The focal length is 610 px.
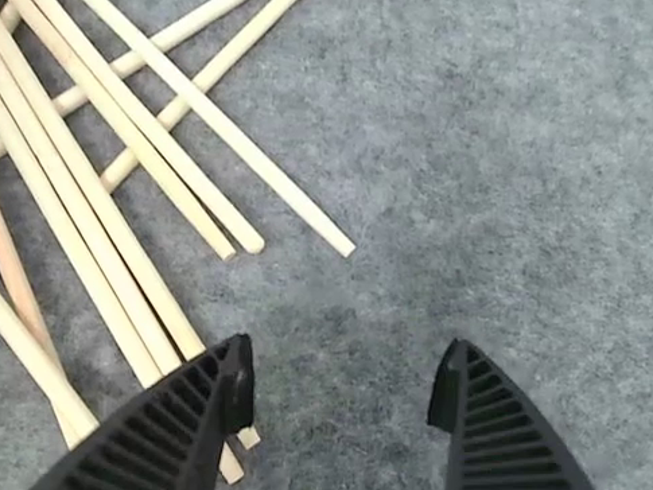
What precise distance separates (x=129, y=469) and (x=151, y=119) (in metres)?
0.112

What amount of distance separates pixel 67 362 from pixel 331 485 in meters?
0.075

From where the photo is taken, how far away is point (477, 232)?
0.589 ft

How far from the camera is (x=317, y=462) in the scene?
0.501 ft

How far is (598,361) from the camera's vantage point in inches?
6.70

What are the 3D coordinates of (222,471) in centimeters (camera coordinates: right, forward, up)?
(-2.5, 14.5, -5.5)

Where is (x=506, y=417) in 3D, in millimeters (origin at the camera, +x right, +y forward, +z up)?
(32, 108, -31)

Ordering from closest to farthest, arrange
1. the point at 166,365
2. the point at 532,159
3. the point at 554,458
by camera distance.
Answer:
the point at 554,458 → the point at 166,365 → the point at 532,159

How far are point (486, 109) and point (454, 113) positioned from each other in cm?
1.1

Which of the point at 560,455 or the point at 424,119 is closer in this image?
the point at 560,455

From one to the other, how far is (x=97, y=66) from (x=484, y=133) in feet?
0.388

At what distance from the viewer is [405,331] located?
167mm

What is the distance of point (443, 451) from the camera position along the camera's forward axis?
15.7cm

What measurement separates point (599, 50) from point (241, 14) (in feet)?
0.386

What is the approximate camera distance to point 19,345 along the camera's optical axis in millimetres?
147

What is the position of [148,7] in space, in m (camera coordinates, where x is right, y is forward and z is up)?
(-0.057, 0.194, 0.076)

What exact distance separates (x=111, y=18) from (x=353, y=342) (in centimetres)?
12.3

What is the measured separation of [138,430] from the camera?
0.099 metres

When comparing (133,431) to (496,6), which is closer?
(133,431)

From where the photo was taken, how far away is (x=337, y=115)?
7.40 inches

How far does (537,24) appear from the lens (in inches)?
8.17

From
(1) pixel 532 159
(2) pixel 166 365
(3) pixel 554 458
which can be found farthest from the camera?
(1) pixel 532 159

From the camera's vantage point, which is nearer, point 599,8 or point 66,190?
point 66,190
